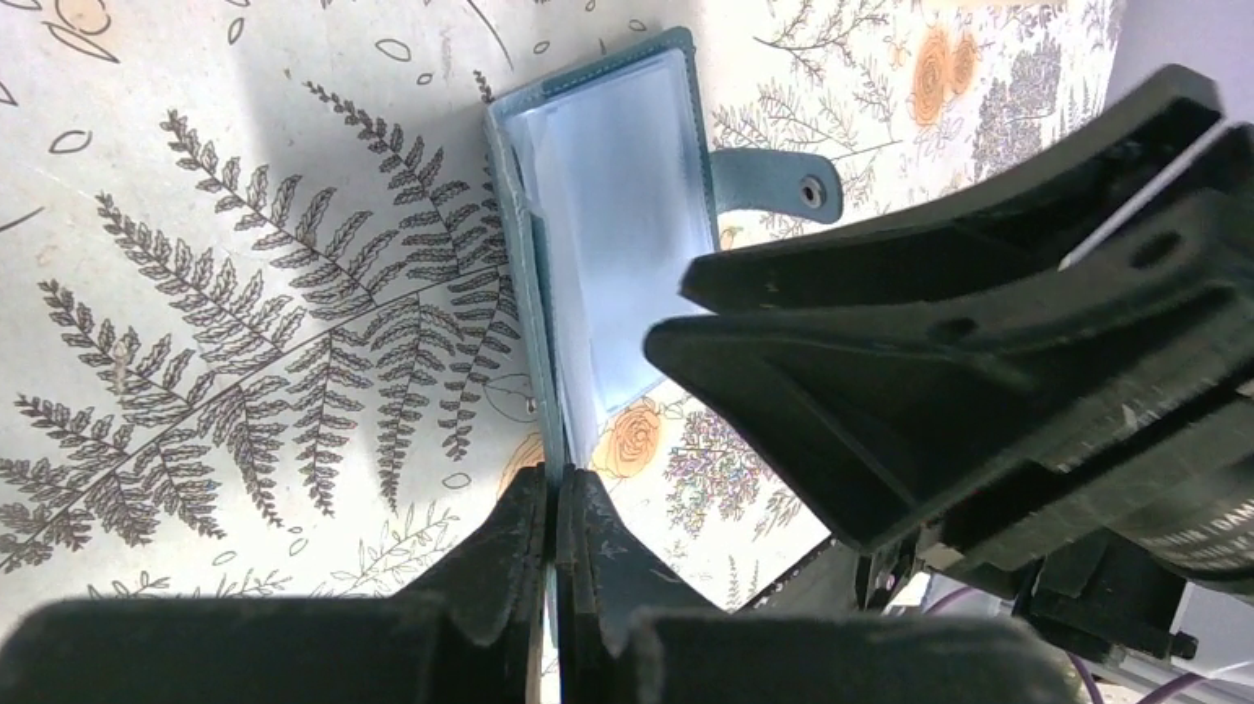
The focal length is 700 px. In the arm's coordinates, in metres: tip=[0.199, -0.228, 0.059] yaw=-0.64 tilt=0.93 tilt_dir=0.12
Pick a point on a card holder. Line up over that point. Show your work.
Card holder: at (613, 182)
Going straight down, the gripper lands at: (425, 428)
Offset right in the picture ≈ 0.061 m
Offset up in the picture ≈ 0.063 m
Picture right, in the arm's axes = (cos(yaw), sin(yaw)) = (cos(-0.64), sin(-0.64)) = (0.802, -0.597)
Picture up, in the arm's axes = (-sin(yaw), cos(yaw)) = (0.597, 0.802)
Move = offset right × picture right + offset up × picture up = 0.061 × (0.802, -0.597) + 0.063 × (0.597, 0.802) = (0.087, 0.014) m
New position = tip + move = (0.199, -0.228) + (0.087, 0.014) = (0.286, -0.214) m
Distance to move = √(0.087² + 0.014²) = 0.088 m
Lined up to begin with (within 0.02 m)? 0.088 ≥ 0.02, so no
